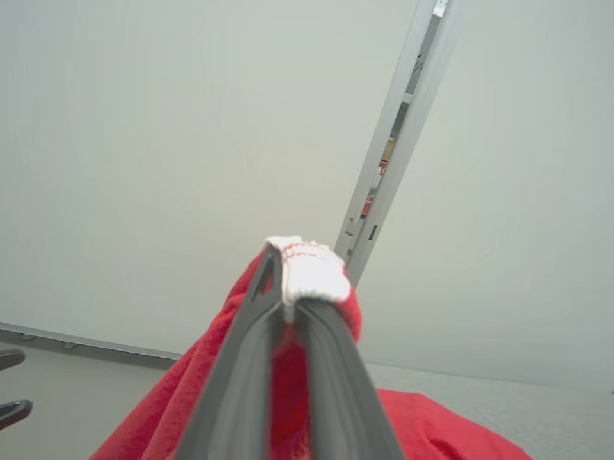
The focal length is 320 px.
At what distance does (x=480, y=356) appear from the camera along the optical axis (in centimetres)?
83.8

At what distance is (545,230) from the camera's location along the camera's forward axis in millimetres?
721

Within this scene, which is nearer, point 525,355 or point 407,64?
point 407,64

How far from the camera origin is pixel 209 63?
51.8 centimetres

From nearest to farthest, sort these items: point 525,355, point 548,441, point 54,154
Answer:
point 548,441 < point 54,154 < point 525,355

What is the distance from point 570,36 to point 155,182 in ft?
2.620

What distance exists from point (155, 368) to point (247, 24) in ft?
2.569

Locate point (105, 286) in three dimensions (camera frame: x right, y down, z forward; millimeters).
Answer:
(-434, 123, 636)

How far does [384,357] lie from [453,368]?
19.0 cm

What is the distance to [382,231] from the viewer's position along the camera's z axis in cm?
68.1

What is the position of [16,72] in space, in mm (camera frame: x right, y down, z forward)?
(-494, -270, 473)

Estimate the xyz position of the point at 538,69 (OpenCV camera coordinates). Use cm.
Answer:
(42.0, -29.1, 59.0)

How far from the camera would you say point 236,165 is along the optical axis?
59.0cm

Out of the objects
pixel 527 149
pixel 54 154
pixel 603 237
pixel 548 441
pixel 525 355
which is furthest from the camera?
pixel 525 355

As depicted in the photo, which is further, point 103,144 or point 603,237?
point 603,237

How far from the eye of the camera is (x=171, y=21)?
48.4 cm

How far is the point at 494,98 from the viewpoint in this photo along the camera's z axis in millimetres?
603

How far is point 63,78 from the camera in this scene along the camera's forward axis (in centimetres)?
48.9

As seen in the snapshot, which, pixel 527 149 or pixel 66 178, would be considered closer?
pixel 66 178

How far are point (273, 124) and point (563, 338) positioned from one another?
2.965 feet

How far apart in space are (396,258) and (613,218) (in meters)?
0.492

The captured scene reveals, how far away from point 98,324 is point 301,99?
0.652 m

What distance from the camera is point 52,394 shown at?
597mm
